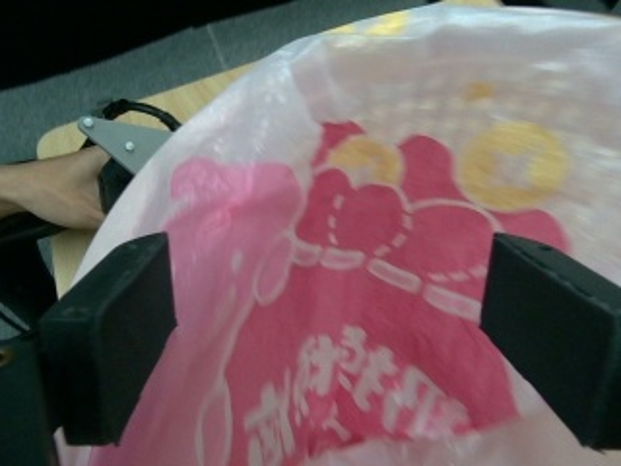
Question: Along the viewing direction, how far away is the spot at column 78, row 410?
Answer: 64 mm

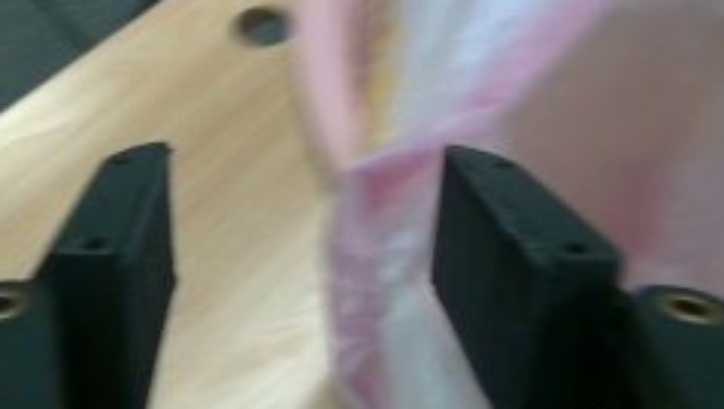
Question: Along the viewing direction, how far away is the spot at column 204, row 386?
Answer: 365 mm

